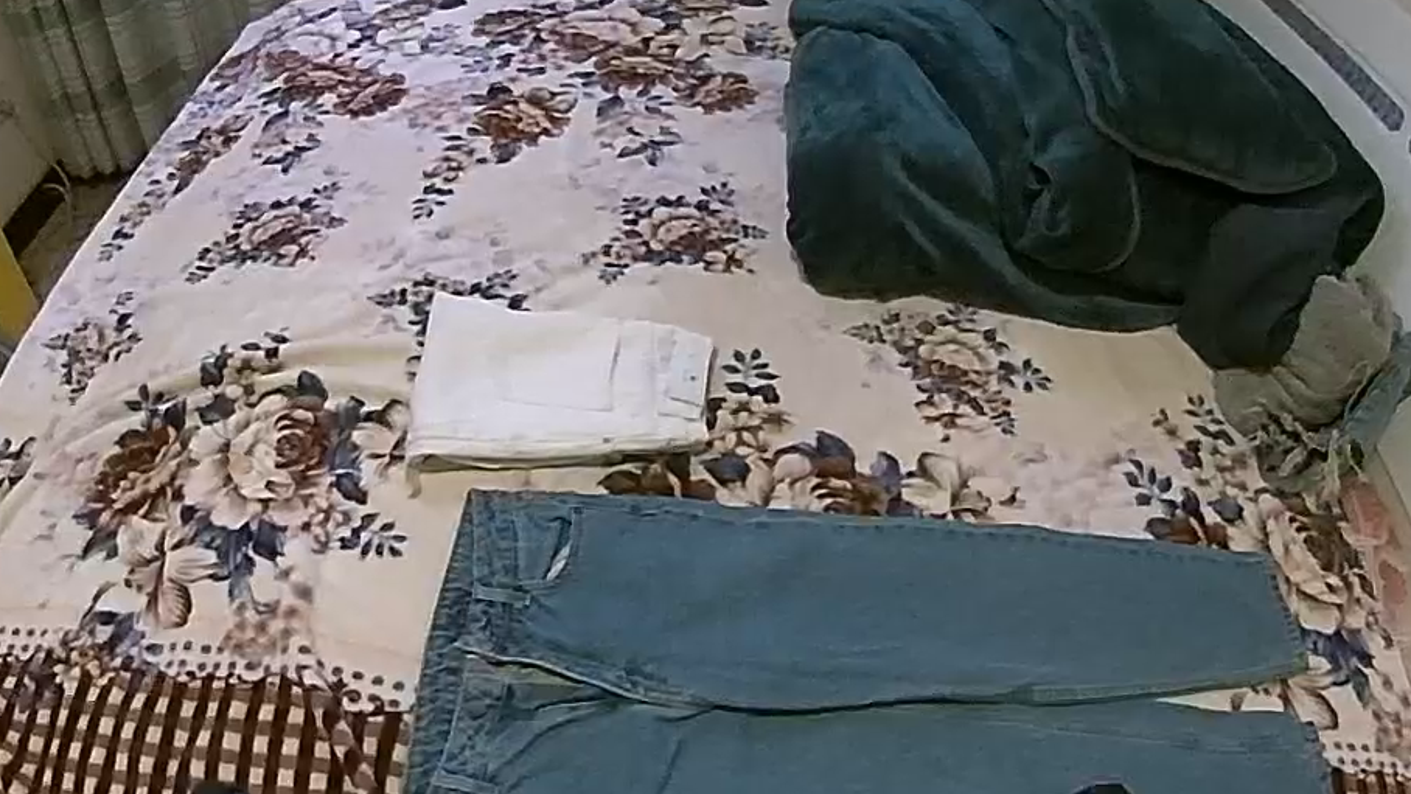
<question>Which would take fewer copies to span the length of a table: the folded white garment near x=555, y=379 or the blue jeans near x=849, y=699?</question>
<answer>the blue jeans</answer>
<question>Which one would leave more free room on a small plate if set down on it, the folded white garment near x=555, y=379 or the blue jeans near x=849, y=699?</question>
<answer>the folded white garment</answer>
